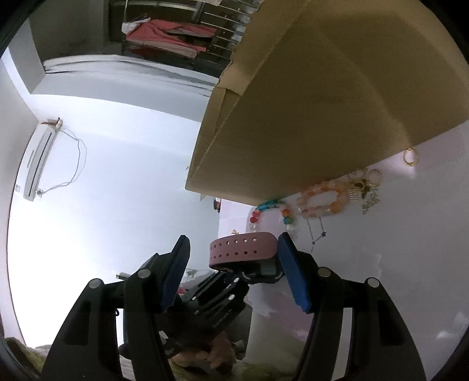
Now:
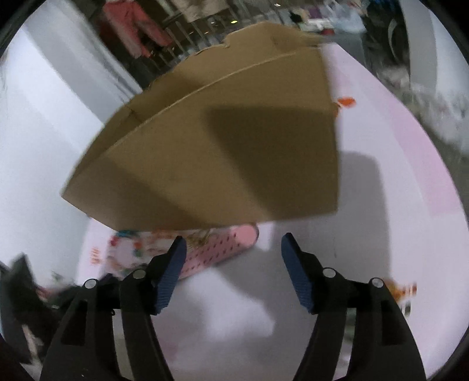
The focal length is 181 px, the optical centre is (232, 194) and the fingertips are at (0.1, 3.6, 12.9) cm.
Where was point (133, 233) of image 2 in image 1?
[277, 201]
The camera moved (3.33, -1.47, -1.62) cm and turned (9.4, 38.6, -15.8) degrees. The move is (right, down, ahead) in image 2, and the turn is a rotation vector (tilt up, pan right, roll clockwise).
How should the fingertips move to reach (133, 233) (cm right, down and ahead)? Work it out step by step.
In image 1: (277, 201)
Lens distortion: too large to triangulate
Estimated depth ≈ 22.1 cm
Right of the camera ≈ -13.8 cm
Down from the camera ≈ 5.5 cm
Offset = (right, down, depth) - fingertips = (-13.8, 5.5, 22.1) - (0.1, 3.6, 12.9) = (-13.9, 1.9, 9.2) cm
Between the fingers? no
